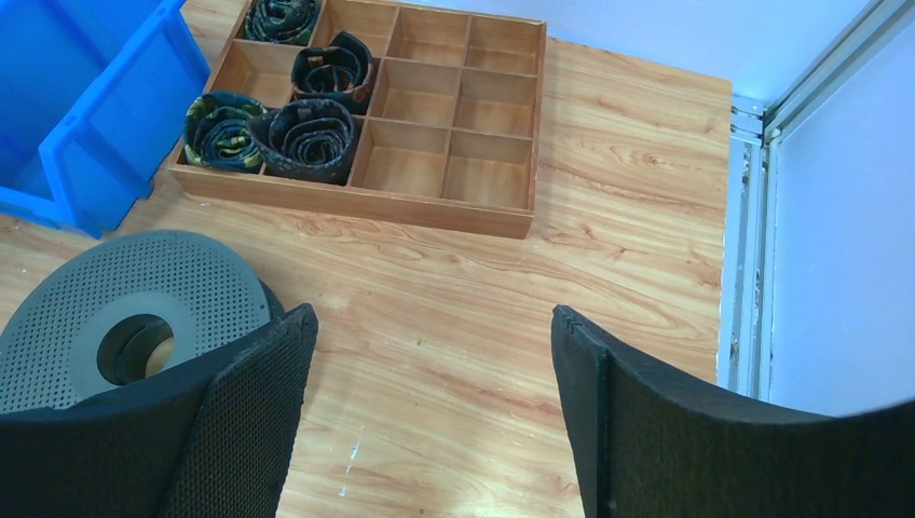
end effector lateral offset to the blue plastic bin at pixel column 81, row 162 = Left: 31 centimeters.
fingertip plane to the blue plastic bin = 23 centimeters.
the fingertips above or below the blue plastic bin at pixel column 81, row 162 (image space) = Below.
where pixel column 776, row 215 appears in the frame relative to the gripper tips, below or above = Above.
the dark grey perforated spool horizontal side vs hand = Left.
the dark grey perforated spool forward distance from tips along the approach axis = 14 centimeters.
